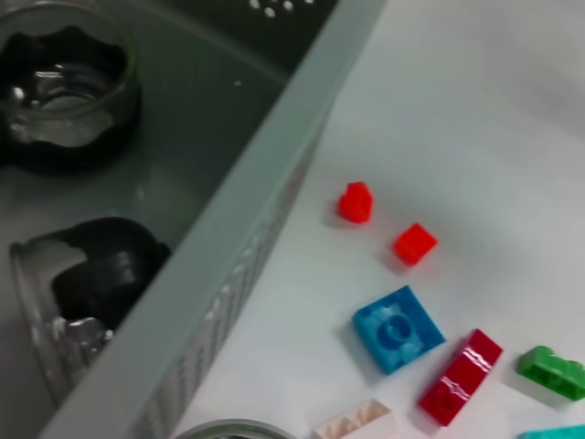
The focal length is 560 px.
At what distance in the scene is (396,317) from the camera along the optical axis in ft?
0.877

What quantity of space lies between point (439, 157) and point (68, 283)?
0.226 m

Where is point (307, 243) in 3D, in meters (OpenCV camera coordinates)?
(0.011, 0.011, 0.290)

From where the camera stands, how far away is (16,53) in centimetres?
26.8

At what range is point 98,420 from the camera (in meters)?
0.086

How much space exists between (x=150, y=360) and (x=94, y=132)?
19.7 centimetres

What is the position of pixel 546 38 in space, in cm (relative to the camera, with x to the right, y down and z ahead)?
(18.8, -13.4, 40.7)

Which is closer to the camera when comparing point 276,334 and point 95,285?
point 95,285

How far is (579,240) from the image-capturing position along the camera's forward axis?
1.050 feet

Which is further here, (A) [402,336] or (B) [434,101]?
(B) [434,101]

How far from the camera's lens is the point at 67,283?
0.639 feet

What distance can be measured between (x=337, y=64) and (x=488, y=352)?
7.15 inches

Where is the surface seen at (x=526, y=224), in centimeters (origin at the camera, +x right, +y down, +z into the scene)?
(13.6, 0.1, 32.0)

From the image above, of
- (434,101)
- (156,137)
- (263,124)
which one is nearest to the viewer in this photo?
(263,124)

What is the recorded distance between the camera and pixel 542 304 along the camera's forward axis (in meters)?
0.295

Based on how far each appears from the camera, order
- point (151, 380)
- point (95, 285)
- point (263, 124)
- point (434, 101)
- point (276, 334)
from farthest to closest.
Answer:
point (434, 101) → point (276, 334) → point (95, 285) → point (263, 124) → point (151, 380)

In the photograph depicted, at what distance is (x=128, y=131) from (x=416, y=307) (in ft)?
0.556

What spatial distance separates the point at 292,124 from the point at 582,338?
0.240 metres

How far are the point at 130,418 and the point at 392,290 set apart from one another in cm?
21.3

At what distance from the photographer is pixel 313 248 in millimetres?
289

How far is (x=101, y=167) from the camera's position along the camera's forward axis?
28.5 cm

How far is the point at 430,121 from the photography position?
0.348 meters
